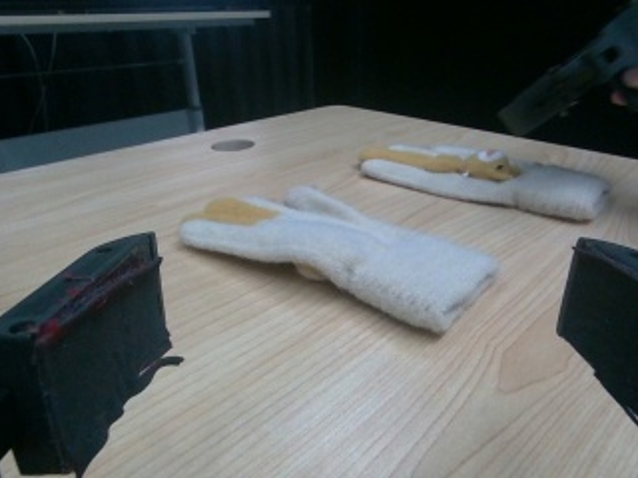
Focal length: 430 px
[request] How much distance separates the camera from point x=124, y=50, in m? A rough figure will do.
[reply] 1.65 meters from the camera.
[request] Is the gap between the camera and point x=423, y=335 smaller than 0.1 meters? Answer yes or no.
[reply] No.
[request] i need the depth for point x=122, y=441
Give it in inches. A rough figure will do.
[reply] It's about 6 inches away.
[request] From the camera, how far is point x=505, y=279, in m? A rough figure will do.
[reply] I'd estimate 0.24 meters.
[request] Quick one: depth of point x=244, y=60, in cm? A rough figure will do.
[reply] Looks like 183 centimeters.
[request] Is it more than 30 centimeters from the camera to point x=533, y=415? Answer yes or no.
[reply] No.
